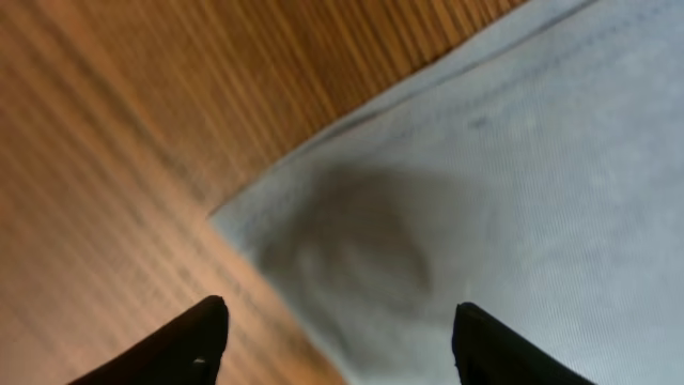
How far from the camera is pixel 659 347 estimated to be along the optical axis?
0.116m

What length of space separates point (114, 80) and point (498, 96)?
11.6cm

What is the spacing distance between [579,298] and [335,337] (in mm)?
83

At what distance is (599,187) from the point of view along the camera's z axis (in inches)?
4.14

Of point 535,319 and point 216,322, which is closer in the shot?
point 216,322

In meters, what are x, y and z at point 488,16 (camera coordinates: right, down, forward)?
(0.041, -0.050, 0.097)

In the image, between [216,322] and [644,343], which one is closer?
[216,322]

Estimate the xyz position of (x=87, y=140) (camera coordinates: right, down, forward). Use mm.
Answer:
(-83, -17, 111)

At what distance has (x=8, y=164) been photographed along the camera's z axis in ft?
0.376

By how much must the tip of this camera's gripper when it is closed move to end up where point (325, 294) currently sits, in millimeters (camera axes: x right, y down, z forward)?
(-5, 1, 23)

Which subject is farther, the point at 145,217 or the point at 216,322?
the point at 145,217

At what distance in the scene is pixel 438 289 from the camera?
11.6 cm

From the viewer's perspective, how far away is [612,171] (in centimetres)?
10.4

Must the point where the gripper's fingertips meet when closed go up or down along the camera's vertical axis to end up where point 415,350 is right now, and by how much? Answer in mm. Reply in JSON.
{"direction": "down", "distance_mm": 21}

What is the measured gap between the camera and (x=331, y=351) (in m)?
0.123

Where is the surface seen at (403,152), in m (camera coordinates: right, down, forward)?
(0.018, -0.013, 0.106)

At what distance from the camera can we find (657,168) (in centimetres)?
10.3

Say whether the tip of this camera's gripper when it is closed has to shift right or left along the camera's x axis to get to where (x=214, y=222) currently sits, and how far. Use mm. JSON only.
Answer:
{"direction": "left", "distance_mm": 42}

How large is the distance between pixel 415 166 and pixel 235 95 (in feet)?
0.194

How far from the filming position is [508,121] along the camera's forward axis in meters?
0.102

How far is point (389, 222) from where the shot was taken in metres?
0.111

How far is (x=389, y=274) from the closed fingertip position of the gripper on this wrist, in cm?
2.7

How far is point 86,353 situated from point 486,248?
0.150 meters

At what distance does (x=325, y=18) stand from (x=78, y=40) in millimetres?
75

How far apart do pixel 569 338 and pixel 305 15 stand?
13.4 cm
